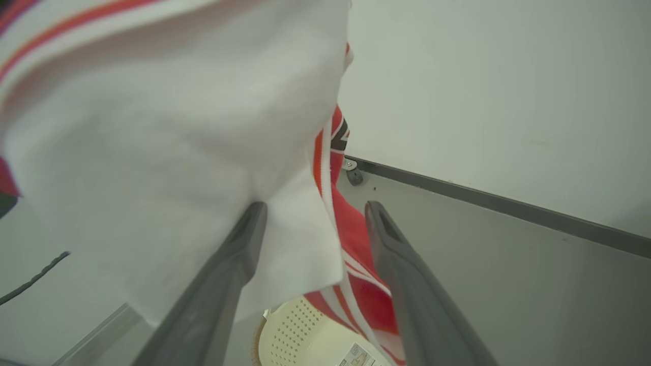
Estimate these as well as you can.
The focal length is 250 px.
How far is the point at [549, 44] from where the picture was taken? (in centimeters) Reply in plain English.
From the viewpoint of this photo, the point at [549, 44] is 35 cm away.
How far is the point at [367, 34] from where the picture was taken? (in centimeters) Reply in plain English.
From the viewpoint of this photo, the point at [367, 34] is 53 cm away.
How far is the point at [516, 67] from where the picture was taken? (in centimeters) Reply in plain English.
From the viewpoint of this photo, the point at [516, 67] is 39 cm away.
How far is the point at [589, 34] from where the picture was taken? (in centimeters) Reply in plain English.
From the viewpoint of this photo, the point at [589, 34] is 31 cm away.
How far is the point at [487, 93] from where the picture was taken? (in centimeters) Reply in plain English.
From the viewpoint of this photo, the point at [487, 93] is 45 cm away.
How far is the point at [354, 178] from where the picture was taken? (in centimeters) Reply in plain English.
From the viewpoint of this photo, the point at [354, 178] is 80 cm away.
